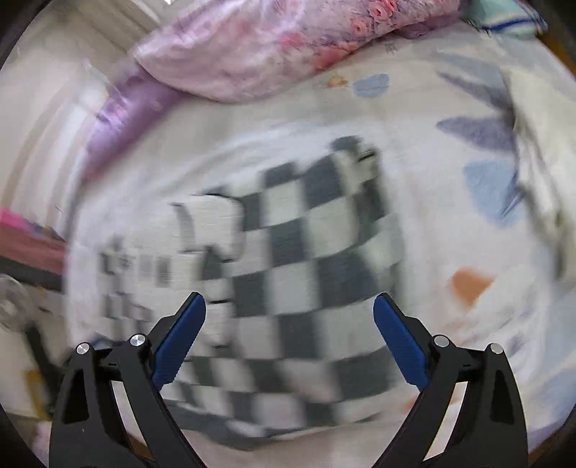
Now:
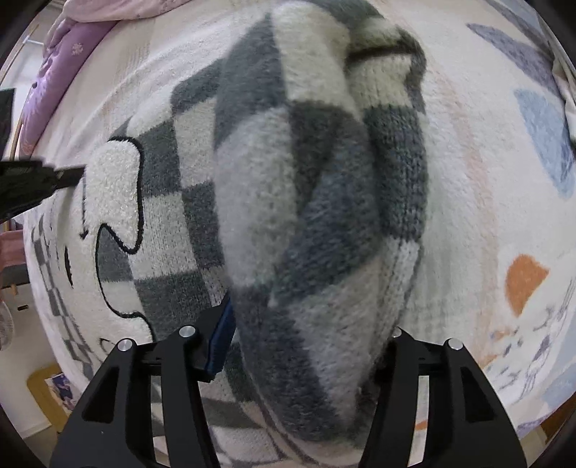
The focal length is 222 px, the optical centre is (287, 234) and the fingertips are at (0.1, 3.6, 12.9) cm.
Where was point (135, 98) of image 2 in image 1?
[224, 170]
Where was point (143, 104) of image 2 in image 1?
[233, 177]
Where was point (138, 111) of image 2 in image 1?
[230, 181]
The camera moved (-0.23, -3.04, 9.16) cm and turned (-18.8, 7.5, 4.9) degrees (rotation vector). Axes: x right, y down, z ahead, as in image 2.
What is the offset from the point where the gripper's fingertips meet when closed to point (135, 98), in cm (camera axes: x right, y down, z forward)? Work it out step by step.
Match in image 1: (224, 170)
Lens distortion: too large to triangulate
Depth ≈ 14.2 cm
Right of the camera ≈ -14.3 cm
Down from the camera ≈ -12.8 cm
Offset = (right, down, depth) − fingertips = (-14.3, -12.8, 14.2) − (0.1, 3.6, 12.9) = (-14.4, -16.4, 1.3) cm
Is that point where the fingertips would close? no
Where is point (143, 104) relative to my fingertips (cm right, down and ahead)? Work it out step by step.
Match in image 1: (233, 177)
Lens distortion: too large to triangulate
Depth ≈ 13.7 cm
Right of the camera ≈ -12.4 cm
Down from the camera ≈ -11.1 cm
Offset = (right, down, depth) − fingertips = (-12.4, -11.1, 13.7) − (0.1, 3.6, 12.9) = (-12.5, -14.7, 0.8) cm
Is that point where the fingertips would close? no
